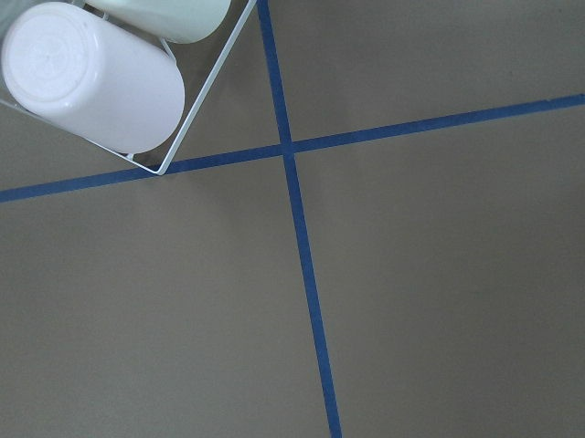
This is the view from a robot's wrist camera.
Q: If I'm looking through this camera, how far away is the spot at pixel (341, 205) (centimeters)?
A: Looks like 37.2 cm.
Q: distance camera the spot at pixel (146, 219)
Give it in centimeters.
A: It's about 36.9 cm away.
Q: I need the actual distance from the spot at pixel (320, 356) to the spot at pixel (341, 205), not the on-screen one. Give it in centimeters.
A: Best guess: 13.4 cm.
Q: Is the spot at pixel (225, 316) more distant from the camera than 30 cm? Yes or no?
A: yes
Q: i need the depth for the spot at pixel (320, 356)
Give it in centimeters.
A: Approximately 37.3 cm.
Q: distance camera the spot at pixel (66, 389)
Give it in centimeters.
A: 37.0 cm from the camera.
